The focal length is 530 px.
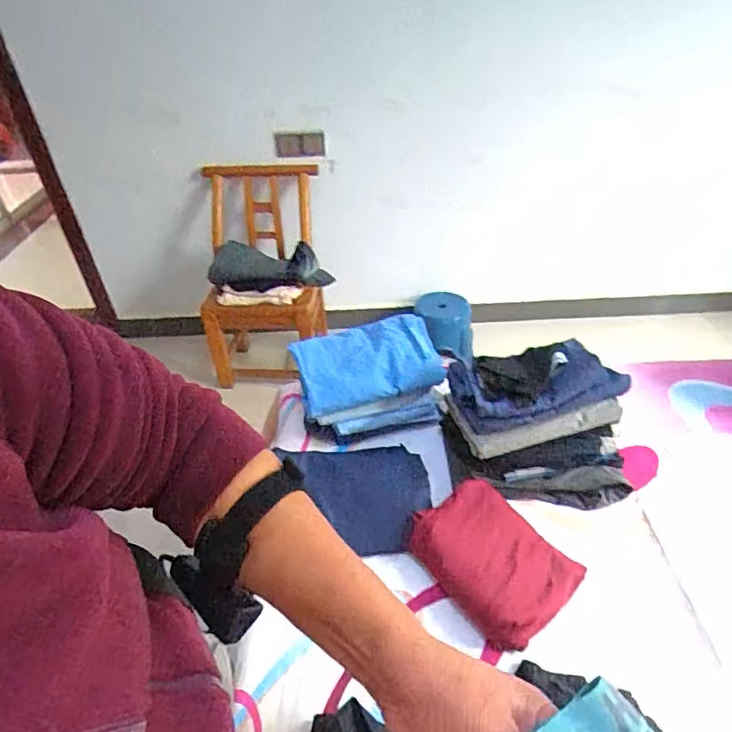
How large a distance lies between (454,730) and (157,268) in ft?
6.010

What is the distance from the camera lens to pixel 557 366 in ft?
2.937

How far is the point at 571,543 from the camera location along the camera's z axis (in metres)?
0.855

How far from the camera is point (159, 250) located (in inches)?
72.78

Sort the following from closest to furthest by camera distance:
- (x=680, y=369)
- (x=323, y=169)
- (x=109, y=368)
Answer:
(x=109, y=368) < (x=680, y=369) < (x=323, y=169)

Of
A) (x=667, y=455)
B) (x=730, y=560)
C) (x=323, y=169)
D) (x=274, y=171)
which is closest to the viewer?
(x=730, y=560)

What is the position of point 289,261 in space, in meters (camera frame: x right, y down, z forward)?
(-0.247, -0.338, 1.730)

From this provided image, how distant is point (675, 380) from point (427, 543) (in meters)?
0.692

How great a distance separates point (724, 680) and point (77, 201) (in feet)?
6.838

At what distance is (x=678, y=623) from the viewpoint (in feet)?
2.428

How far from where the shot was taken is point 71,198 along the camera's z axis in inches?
71.88

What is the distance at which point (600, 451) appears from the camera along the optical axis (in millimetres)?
908

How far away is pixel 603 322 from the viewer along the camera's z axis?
201.8cm

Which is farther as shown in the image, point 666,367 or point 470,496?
point 666,367

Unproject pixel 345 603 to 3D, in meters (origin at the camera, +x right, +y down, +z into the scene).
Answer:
(-0.012, 0.145, 0.327)

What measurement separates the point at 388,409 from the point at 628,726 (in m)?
0.768

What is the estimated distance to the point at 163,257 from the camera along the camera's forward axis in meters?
1.849

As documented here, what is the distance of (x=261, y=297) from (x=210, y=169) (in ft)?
1.416

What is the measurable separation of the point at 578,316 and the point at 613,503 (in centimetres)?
127.2

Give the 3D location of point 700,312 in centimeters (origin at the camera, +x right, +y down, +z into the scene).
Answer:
(123.9, -19.8, 198.0)

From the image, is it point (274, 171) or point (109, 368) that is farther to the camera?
point (274, 171)

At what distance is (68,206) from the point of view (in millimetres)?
1833

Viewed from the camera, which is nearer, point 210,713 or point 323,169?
point 210,713
